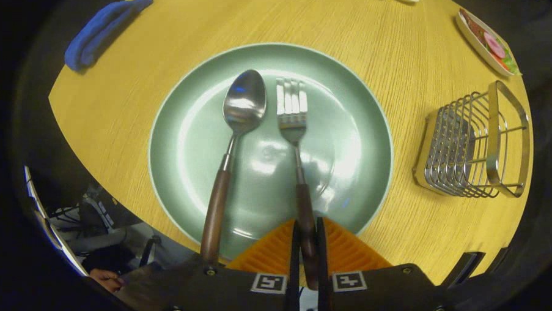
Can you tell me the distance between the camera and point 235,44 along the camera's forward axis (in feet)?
0.660

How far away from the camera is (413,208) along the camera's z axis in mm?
167

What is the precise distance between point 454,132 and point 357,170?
113 mm

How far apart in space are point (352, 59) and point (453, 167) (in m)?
0.172

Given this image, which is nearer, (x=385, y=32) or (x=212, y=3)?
(x=385, y=32)

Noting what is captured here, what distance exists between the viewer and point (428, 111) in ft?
0.584

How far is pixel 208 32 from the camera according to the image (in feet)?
0.680

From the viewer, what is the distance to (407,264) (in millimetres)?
63

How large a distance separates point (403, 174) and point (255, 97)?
0.553 ft

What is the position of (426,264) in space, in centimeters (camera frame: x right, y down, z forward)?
(17.0, 16.0, 15.6)

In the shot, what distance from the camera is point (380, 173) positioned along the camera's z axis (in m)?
0.150

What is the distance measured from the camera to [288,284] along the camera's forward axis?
0.069m

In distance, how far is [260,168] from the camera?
175 mm

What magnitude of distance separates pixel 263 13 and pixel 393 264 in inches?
15.46

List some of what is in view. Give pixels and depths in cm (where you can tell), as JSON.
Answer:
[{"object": "spoon", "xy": [232, 146], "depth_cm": 16.9}, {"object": "wire cutlery holder", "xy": [473, 143]}, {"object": "blue cloth", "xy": [100, 30]}, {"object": "green plate", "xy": [354, 158], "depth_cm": 16.8}]

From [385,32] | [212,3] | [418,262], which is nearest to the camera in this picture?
[418,262]

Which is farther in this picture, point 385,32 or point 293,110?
point 385,32

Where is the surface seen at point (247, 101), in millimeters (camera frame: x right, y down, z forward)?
(-27, -54, 172)
